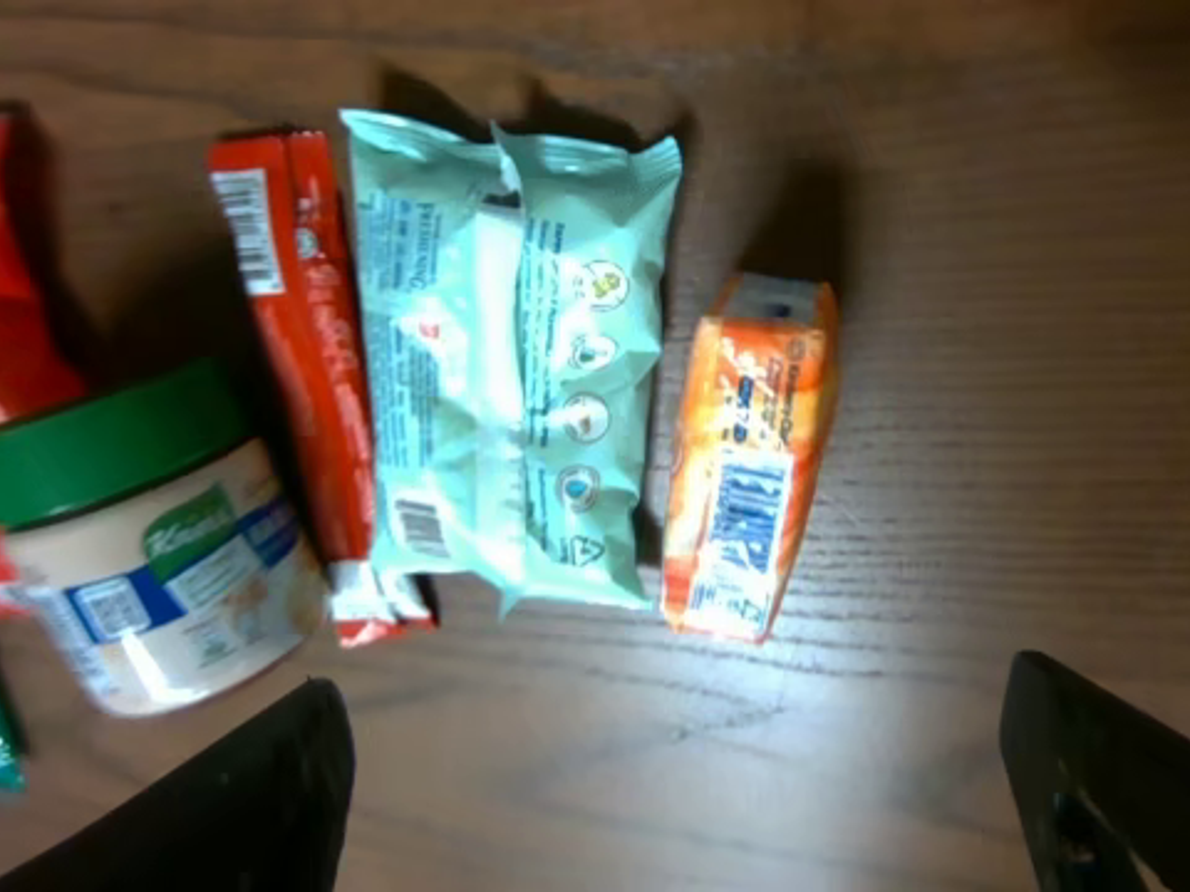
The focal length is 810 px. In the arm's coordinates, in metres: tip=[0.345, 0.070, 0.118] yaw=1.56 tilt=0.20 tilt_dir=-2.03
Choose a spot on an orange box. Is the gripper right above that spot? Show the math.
Orange box: pixel (759, 372)
Where the gripper would land: (727, 487)
Error right in the image ≈ 0.006 m
Error up in the image ≈ 0.025 m
Image right, in the arm's axes = (cos(yaw), sin(yaw)) = (cos(1.56), sin(1.56)) = (0.011, 1.000)
Image up, in the arm's axes = (-sin(yaw), cos(yaw)) = (-1.000, 0.011)
Move = error right * image right + error up * image up = 0.006 * (0.011, 1.000) + 0.025 * (-1.000, 0.011) = (-0.025, 0.006) m
Goal = tip + move = (0.345, 0.070) + (-0.025, 0.006) = (0.320, 0.076) m
Length of the move = sqrt((-0.025)^2 + 0.006^2) = 0.026 m
Lined up (within 0.02 m)? 0.026 >= 0.02, so no
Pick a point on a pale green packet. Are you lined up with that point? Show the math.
Pale green packet: pixel (511, 231)
Where the gripper would land: (727, 487)
Error right in the image ≈ -0.054 m
Error up in the image ≈ 0.048 m
Image right, in the arm's axes = (cos(yaw), sin(yaw)) = (cos(1.56), sin(1.56)) = (0.011, 1.000)
Image up, in the arm's axes = (-sin(yaw), cos(yaw)) = (-1.000, 0.011)
Move = error right * image right + error up * image up = -0.054 * (0.011, 1.000) + 0.048 * (-1.000, 0.011) = (-0.049, -0.053) m
Goal = tip + move = (0.345, 0.070) + (-0.049, -0.053) = (0.296, 0.017) m
Length of the move = sqrt((-0.049)^2 + (-0.053)^2) = 0.072 m
Lined up (within 0.02 m)? 0.072 >= 0.02, so no
